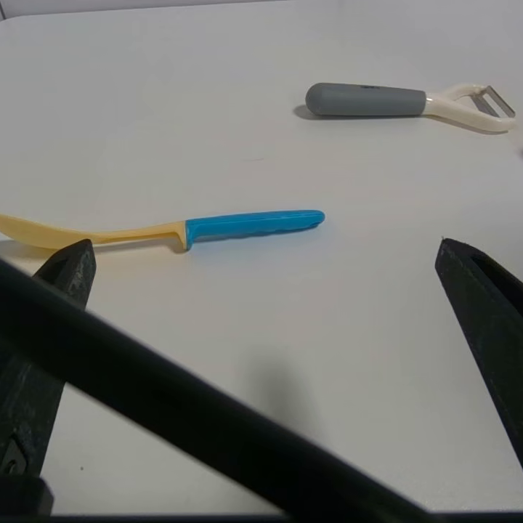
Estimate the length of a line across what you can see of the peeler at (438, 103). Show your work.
True size ≈ 14.4 cm
Opposite edges: (308, 91), (513, 111)
Size in pixels = √((513 - 308)² + (111 - 91)²) = 206 px
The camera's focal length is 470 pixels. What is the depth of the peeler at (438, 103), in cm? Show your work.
Depth = focal length × true size / size in pixels = 470 × 14.4 / 206 = 32.9 cm
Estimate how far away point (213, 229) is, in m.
0.25
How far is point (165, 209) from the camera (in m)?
0.28
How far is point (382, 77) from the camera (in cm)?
39.2
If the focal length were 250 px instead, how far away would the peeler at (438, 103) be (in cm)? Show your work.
Depth = focal length × true size / size in pixels = 250 × 14.4 / 206 = 17.5 cm
